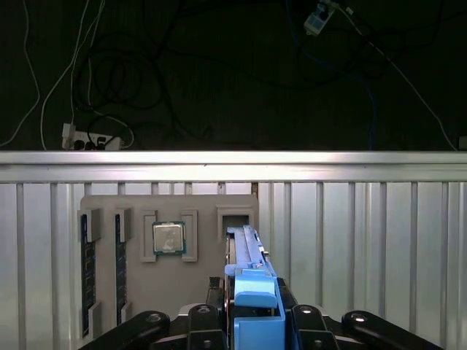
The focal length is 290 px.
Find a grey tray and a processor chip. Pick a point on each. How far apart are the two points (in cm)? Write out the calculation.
Grey tray: pixel (197, 281), depth ≈ 33.8 cm
Processor chip: pixel (168, 238), depth ≈ 32.5 cm
Offset in the image plane ≈ 6.2 cm
Depth offset = 33.8 − 32.5 = 1.3 cm
Straight-line distance = √(offset in the image plane² + depth offset²) = √(6.2² + 1.3²) = 6.3 cm
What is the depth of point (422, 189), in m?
0.358
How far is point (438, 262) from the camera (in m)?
0.361
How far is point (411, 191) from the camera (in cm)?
35.7
